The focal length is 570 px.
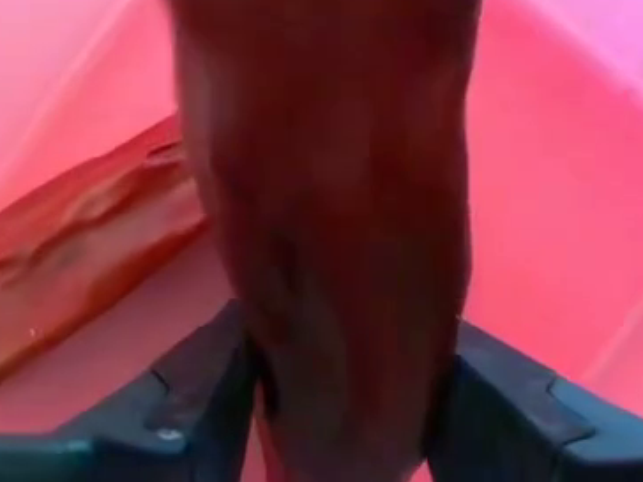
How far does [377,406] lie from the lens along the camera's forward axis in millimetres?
84

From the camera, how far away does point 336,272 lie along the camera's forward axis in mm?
71

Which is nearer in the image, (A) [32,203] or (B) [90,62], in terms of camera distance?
(A) [32,203]

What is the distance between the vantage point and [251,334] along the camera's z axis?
0.08 metres

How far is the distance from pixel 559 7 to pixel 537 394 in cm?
13.3

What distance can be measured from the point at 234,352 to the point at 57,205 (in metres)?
0.07

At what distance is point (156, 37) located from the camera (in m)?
0.15

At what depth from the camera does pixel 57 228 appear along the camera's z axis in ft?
0.40

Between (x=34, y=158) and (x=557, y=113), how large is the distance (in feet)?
0.48

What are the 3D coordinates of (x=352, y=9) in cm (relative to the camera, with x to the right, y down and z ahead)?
(0.3, -2.2, 5.3)

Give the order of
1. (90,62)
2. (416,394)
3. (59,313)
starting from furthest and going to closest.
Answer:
(90,62)
(59,313)
(416,394)

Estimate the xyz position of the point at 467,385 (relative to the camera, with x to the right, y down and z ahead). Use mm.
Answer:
(19, 19, 78)

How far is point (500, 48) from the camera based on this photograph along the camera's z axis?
165mm

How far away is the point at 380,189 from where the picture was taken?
65 mm

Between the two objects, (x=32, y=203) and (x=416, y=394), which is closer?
(x=416, y=394)

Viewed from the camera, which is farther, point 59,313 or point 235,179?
point 59,313

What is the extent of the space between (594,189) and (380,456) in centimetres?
11.9

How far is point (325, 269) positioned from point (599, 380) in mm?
143

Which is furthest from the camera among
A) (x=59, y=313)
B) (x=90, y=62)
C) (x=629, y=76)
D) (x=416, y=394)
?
(x=629, y=76)

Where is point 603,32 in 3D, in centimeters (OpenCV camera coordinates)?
(7.9, -5.9, 16.9)

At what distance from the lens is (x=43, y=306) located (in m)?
0.12

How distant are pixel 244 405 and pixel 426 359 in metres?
0.03

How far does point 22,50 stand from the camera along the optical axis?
14.4cm
